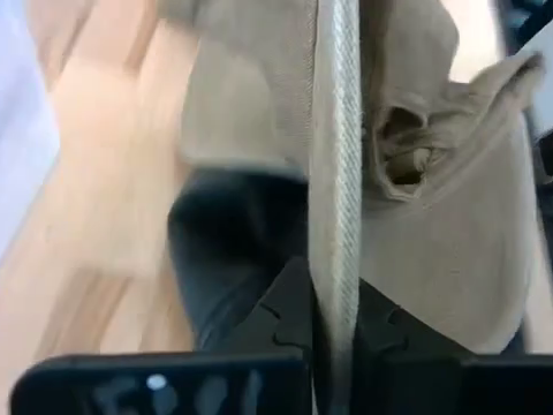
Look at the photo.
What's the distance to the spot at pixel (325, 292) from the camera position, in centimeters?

7.9 centimeters.

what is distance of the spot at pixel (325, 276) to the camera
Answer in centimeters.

8.0 centimeters.

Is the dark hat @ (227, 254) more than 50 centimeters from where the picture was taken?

No.

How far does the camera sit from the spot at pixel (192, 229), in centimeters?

20.5 centimeters.

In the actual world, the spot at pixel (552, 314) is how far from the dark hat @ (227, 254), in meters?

0.252 meters.

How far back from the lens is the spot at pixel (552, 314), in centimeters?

27.3 centimeters.

